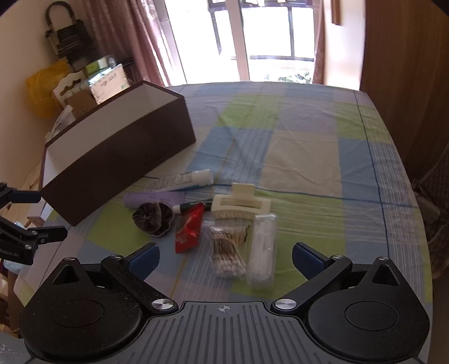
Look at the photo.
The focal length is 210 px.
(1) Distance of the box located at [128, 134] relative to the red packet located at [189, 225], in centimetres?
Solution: 20.7
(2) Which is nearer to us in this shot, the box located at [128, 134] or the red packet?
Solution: red packet
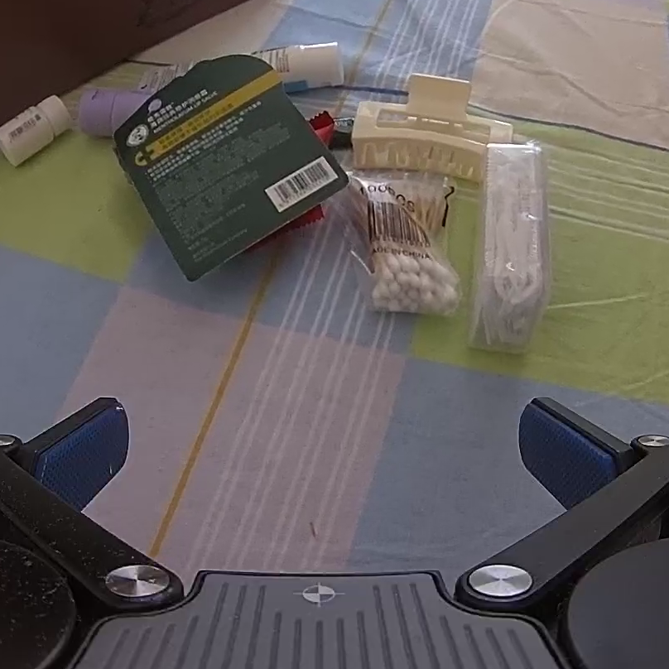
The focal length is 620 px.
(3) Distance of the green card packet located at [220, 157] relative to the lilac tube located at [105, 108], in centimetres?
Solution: 10.5
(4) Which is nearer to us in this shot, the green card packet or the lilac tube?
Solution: green card packet
